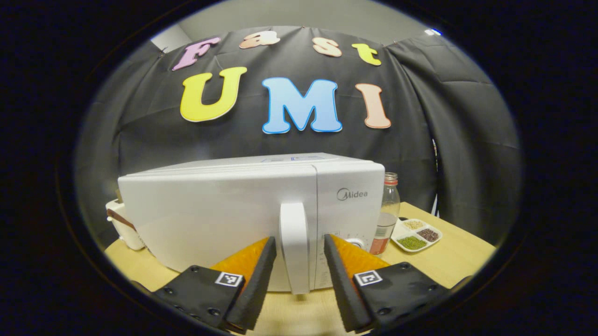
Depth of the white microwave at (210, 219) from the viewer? Approx. 0.134 m.
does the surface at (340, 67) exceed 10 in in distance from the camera Yes.
